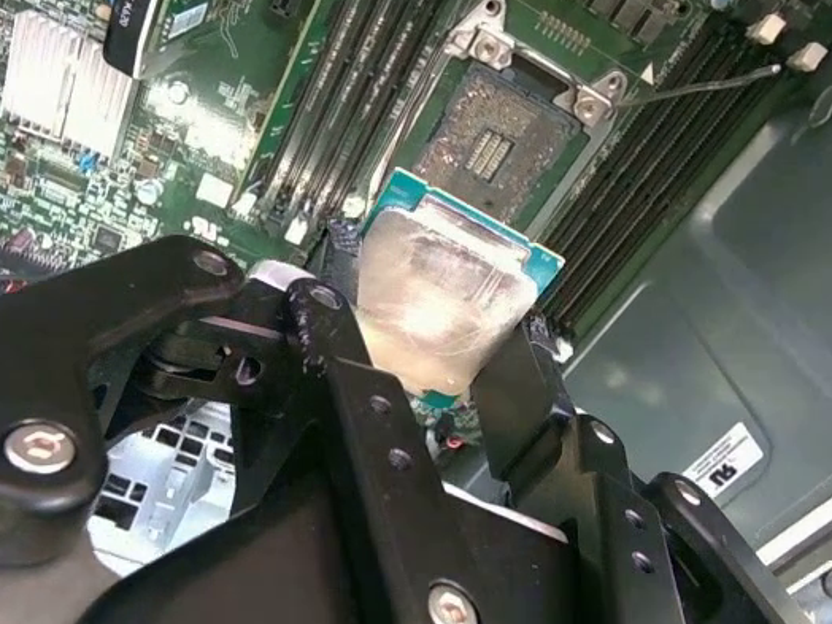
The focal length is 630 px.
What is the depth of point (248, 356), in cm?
10.7
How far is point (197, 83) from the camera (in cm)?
24.5
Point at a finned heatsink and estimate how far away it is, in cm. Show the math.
Location: (64, 94)
Edge pixels: (8, 64), (130, 104)
Size in the image = √((130 − 8)² + (104 − 64)²) = 128 px
Actual size ≈ 4.6 cm
Depth = focal length × actual size / size in the image = 630 × 4.6 / 128 = 22.6 cm
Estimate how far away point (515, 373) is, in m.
0.142
